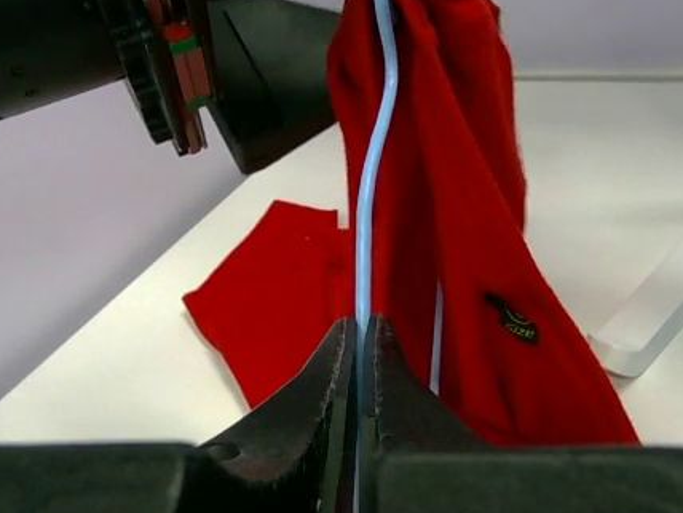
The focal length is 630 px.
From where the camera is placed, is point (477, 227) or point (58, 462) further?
point (477, 227)

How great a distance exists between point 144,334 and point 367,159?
47.8 centimetres

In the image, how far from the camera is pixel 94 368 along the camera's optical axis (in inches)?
22.40

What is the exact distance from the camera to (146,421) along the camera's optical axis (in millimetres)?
492

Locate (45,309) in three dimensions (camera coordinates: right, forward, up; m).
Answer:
(-0.287, 0.633, -0.051)

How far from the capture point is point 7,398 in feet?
1.923

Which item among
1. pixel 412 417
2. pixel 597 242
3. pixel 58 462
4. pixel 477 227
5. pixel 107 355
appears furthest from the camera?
pixel 107 355

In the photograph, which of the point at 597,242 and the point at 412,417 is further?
the point at 597,242

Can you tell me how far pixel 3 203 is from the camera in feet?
1.933

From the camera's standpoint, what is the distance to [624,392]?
13.83 inches

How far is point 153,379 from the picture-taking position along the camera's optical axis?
1.731ft

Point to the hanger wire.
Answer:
(359,234)

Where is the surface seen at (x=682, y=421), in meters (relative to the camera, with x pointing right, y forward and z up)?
(0.184, 0.326, -0.089)

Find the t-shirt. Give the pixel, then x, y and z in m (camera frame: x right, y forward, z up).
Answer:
(463, 219), at (0.031, 0.158, 0.009)

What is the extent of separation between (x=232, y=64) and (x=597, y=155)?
40.6 centimetres

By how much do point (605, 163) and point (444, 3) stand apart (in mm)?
401

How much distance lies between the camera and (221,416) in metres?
0.465

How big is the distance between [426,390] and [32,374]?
0.589 metres

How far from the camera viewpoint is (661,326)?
35.4 centimetres
